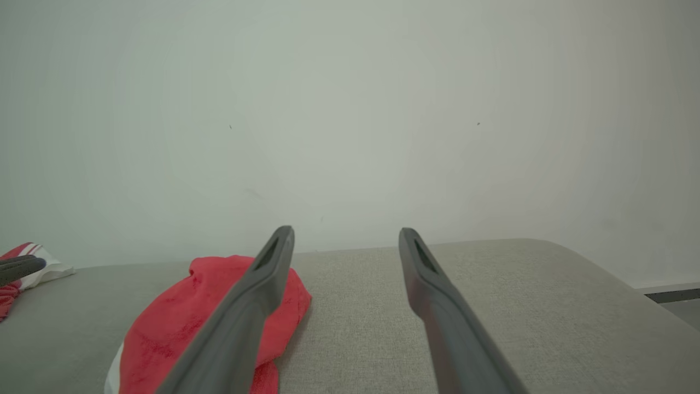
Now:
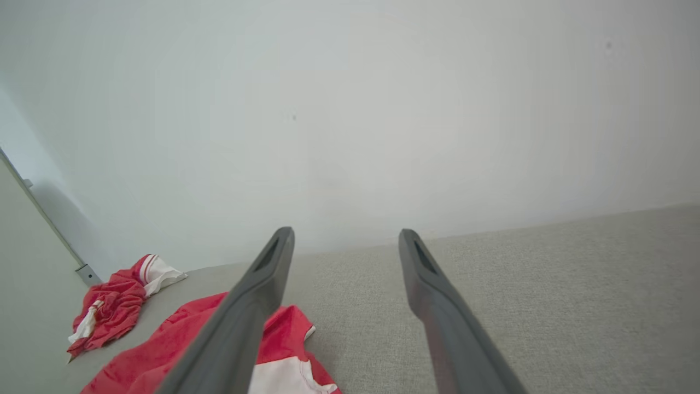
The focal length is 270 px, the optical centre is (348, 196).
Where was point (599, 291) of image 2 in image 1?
[453, 284]
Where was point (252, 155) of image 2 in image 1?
[178, 155]
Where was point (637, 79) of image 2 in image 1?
[494, 152]
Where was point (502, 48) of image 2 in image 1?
[411, 112]
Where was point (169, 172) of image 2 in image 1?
[69, 158]
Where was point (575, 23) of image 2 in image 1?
[458, 106]
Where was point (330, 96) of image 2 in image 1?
[271, 117]
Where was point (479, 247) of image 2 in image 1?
[378, 256]
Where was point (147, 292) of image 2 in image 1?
[23, 285]
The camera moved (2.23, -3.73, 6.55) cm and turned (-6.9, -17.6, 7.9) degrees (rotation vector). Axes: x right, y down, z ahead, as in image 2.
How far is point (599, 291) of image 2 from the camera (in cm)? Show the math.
Same point in image 1: (453, 284)
Lens distortion: too large to triangulate
Estimated depth ≈ 23.5 cm
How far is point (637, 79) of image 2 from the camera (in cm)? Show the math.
Same point in image 1: (494, 152)
Lens distortion: too large to triangulate
Estimated depth ≈ 37.9 cm
